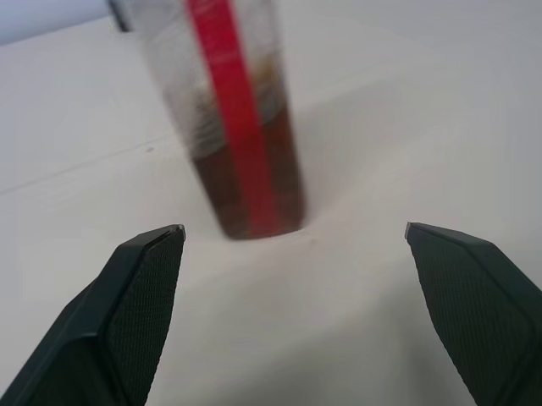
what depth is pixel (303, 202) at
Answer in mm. approximately 171 mm
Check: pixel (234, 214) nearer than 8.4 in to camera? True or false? true
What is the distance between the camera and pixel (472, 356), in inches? approximately 3 in
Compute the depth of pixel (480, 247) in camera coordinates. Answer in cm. approximately 7 cm
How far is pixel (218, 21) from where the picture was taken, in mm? approximately 100 mm
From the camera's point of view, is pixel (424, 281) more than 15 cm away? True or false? false
